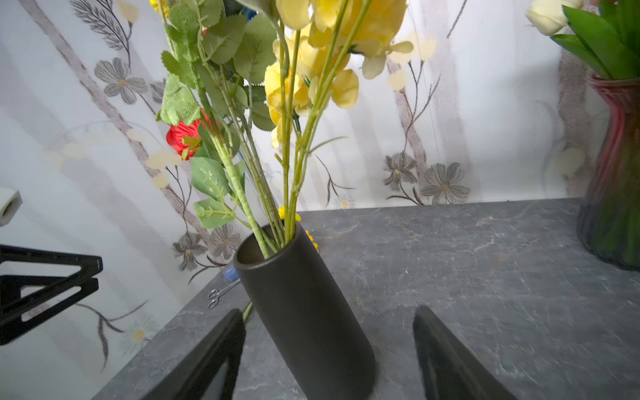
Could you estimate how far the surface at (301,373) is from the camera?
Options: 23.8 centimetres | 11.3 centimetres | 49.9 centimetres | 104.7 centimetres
23.8 centimetres
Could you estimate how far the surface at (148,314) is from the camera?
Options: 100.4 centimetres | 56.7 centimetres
56.7 centimetres
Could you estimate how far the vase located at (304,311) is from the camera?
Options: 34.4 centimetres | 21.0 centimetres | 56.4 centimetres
21.0 centimetres
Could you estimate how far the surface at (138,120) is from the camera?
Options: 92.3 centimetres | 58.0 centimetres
58.0 centimetres
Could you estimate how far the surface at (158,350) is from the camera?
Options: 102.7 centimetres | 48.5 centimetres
48.5 centimetres
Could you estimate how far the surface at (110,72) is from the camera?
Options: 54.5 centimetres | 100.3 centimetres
54.5 centimetres
